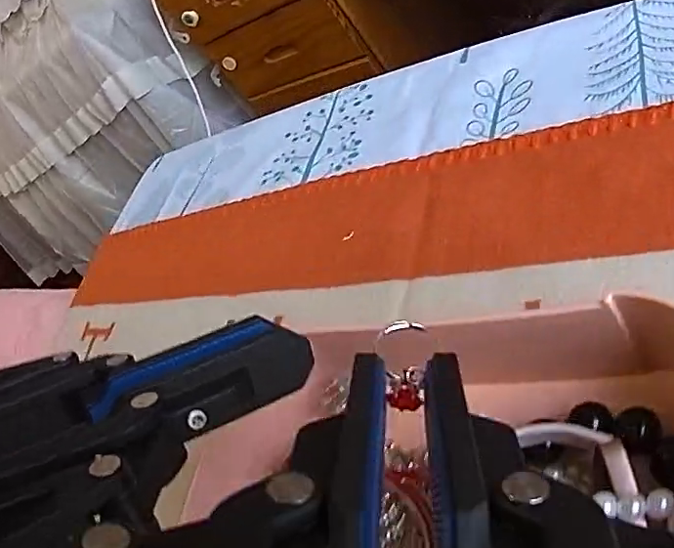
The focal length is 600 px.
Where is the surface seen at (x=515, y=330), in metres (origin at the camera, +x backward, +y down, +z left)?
(-0.171, 0.017, -0.052)

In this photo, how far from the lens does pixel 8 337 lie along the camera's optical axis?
0.914 m

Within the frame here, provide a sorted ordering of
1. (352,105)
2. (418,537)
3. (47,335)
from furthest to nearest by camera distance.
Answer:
(47,335) → (352,105) → (418,537)

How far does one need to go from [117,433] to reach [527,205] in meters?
0.192

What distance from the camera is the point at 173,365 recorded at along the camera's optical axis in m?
0.152

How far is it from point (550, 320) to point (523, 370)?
0.120 ft

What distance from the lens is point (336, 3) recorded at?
92.8cm

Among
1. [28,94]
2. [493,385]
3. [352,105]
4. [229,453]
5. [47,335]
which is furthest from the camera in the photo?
[28,94]

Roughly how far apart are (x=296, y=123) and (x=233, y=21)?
71.5 centimetres

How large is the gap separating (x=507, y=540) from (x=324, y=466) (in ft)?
0.100

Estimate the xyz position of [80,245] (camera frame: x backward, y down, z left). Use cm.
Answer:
(-178.3, -7.5, 82.0)

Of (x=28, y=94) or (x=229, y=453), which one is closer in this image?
(x=229, y=453)

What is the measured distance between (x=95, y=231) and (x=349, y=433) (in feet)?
5.693

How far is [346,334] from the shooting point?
0.206 meters

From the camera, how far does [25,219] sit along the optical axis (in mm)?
1785

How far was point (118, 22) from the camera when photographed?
1.106 metres

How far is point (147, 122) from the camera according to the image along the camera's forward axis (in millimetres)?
1215

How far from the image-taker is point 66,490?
0.331ft

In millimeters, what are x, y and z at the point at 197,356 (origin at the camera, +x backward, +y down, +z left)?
(-153, 22, 37)

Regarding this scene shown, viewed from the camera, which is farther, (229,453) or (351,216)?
(351,216)

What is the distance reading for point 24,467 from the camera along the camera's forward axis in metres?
0.105

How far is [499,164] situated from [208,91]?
1094 mm
